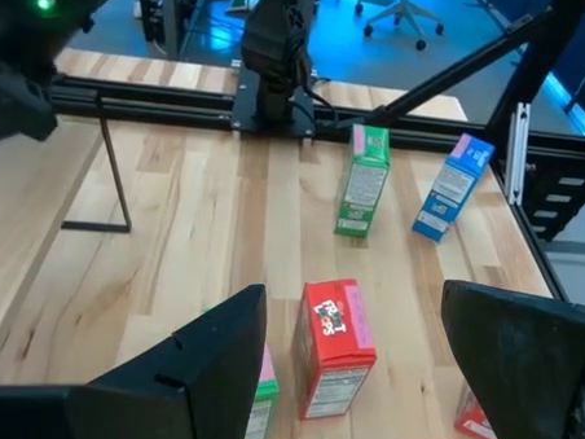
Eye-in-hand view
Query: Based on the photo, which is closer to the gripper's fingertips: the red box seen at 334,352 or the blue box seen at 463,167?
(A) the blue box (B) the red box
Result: (B) the red box
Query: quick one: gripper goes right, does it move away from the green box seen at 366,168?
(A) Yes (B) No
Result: (B) No
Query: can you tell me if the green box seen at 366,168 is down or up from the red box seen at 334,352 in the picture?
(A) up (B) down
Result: (A) up
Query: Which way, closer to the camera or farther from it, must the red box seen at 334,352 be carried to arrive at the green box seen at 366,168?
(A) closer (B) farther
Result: (B) farther
